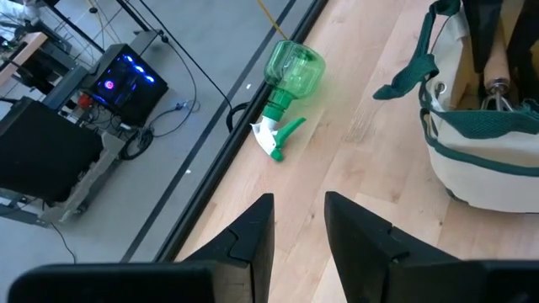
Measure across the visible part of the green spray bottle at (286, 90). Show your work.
Real size: about 16.2 cm
Opposite edges: (264, 149), (303, 45)
Apparent size = sqrt((303 - 264)^2 + (149 - 45)^2) = 111 px
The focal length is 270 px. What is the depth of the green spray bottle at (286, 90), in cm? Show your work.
Depth = focal length * real size / apparent size = 270 * 16.2 / 111 = 39.4 cm
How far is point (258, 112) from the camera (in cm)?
46.2
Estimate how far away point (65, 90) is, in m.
2.076
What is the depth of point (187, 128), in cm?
200.4
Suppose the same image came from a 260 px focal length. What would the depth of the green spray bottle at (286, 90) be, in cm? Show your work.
Depth = focal length * real size / apparent size = 260 * 16.2 / 111 = 37.9 cm
